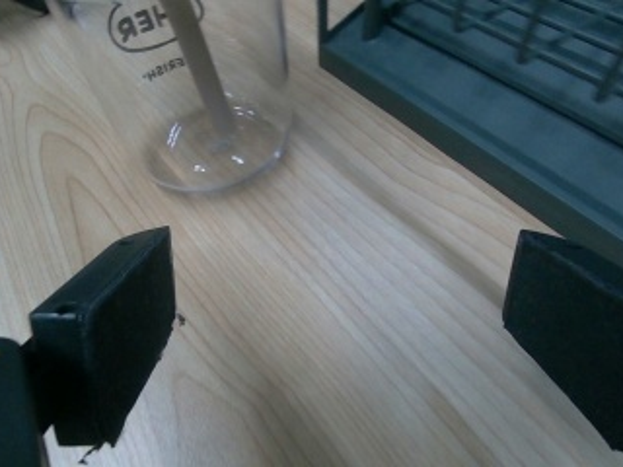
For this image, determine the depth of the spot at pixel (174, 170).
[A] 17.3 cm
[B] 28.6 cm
A
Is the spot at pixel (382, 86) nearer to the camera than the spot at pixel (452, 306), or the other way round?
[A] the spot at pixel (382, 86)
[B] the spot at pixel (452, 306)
B
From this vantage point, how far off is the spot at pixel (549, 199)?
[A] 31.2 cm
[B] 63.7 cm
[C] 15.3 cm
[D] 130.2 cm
C
